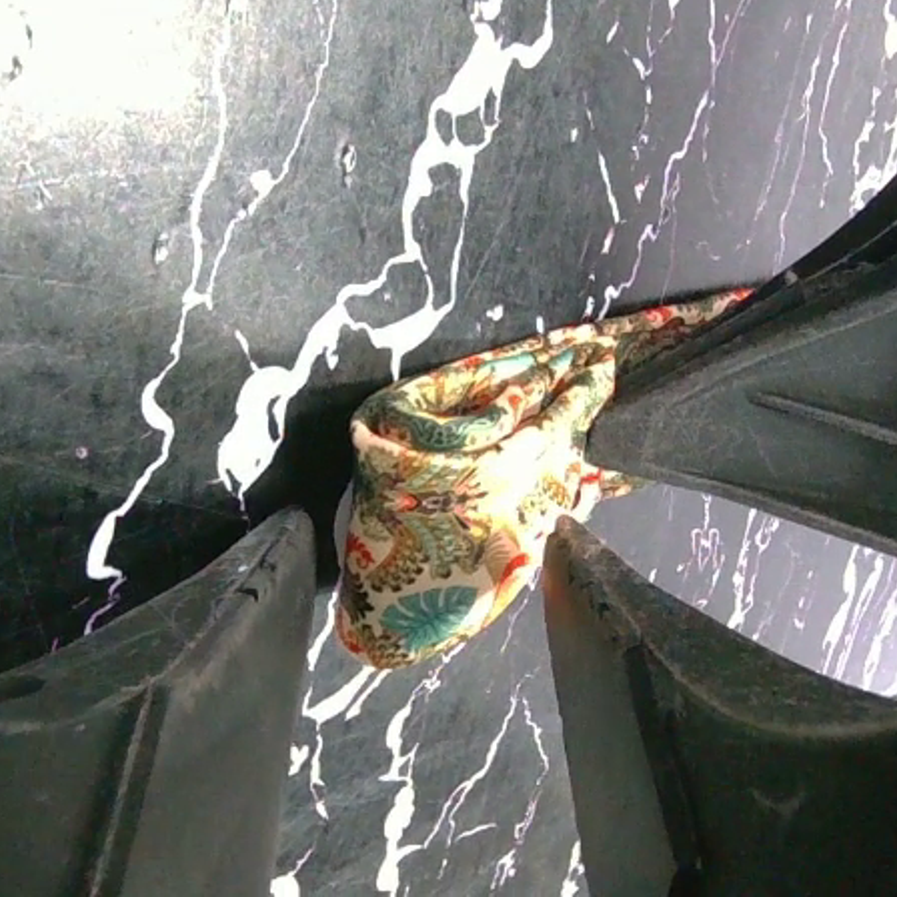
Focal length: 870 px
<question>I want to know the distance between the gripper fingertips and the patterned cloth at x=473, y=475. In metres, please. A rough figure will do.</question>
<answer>0.02 m away.</answer>
